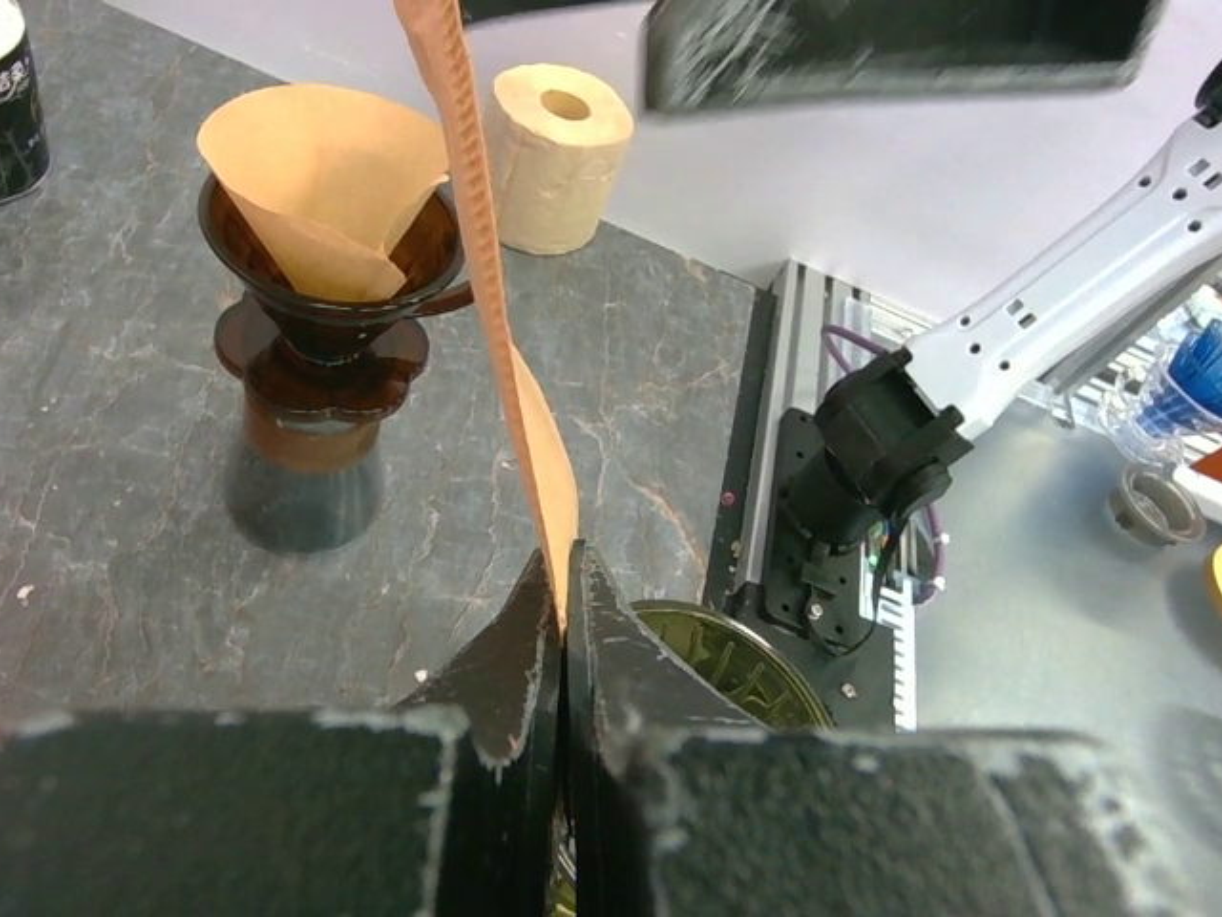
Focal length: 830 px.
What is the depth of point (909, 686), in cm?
54.8
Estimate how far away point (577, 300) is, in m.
0.68
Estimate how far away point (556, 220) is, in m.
0.67
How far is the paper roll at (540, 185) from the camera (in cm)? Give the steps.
Actual span ≈ 15.0 cm
Edges: (522, 251), (574, 69)
Span in the image = √((574 − 522)² + (251 − 69)²) = 189 px
Depth = focal length × actual span / span in the image = 830 × 15.0 / 189 = 65.9 cm
